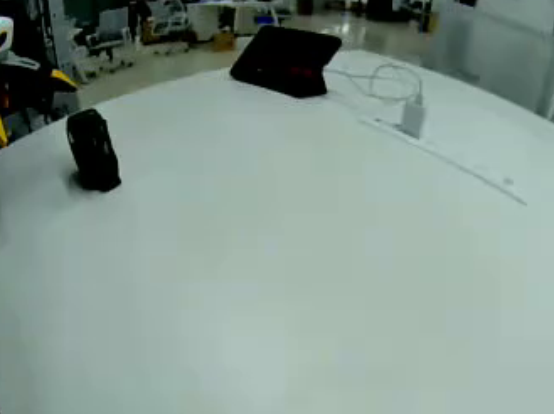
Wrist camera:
(1) what depth is the tape measure at 91,150 at
Measure in millimetres.
Solution: 388
(2) Tell me the distance from the viewpoint to pixel 485,84. Measure in millimetres.
Solution: 960
(3) pixel 293,386 further than 300 mm from cam
Solution: No.
(4) Depth-wise, pixel 169,366 or pixel 408,21: which comes first?
Solution: pixel 169,366
(5) Please verify whether the lens is less than 500 mm from pixel 287,347.
Solution: Yes.
(6) Under 5300 mm from the camera, pixel 174,53?
Solution: Yes.
